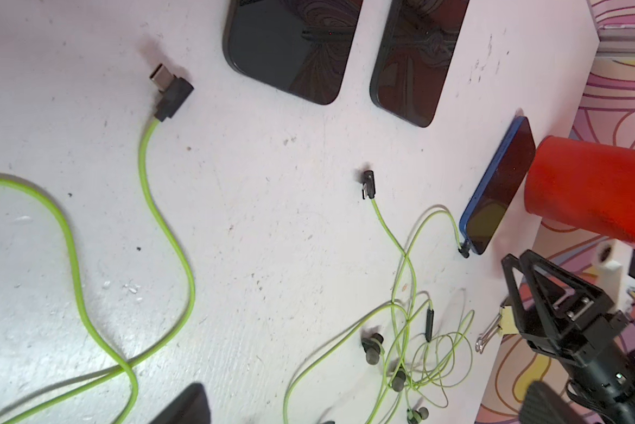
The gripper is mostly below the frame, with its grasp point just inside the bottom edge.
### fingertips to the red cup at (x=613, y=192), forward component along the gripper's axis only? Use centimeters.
31.2 centimeters

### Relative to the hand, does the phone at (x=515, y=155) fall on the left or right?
right

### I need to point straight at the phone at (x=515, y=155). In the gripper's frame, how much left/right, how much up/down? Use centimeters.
right: 17.4 centimeters, down: 5.9 centimeters

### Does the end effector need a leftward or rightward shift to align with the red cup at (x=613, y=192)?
right

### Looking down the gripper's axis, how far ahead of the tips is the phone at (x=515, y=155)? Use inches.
13.0 inches

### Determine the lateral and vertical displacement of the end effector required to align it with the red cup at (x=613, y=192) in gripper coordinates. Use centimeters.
right: 28.6 centimeters, down: 9.3 centimeters

